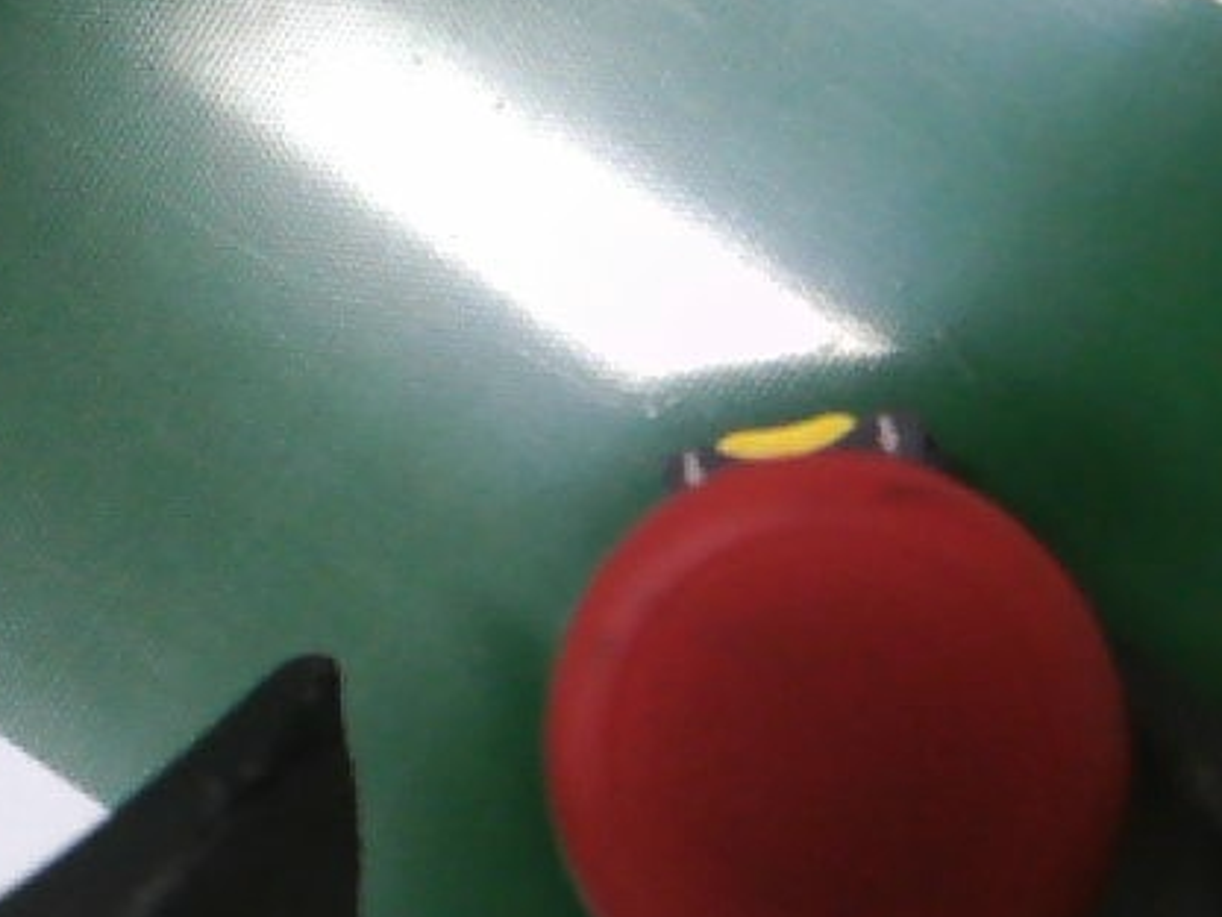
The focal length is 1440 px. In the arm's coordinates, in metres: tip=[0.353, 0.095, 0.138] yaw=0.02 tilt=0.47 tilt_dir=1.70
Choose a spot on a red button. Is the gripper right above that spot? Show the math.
Red button: pixel (841, 753)
Going straight down, the gripper lands at: (736, 763)
Gap right in the image: about 0.008 m
Gap up in the image: about 0.004 m
Image right, in the arm's axes = (cos(yaw), sin(yaw)) = (cos(0.02), sin(0.02)) = (1.000, 0.020)
Image up, in the arm's axes = (-sin(yaw), cos(yaw)) = (-0.020, 1.000)
Move = gap right * image right + gap up * image up = 0.008 * (1.000, 0.020) + 0.004 * (-0.020, 1.000) = (0.008, 0.004) m
New position = tip + move = (0.353, 0.095) + (0.008, 0.004) = (0.361, 0.099) m
Length of the move = sqrt(0.008^2 + 0.004^2) = 0.009 m
Lined up (within 0.02 m)? 0.009 < 0.02, so yes
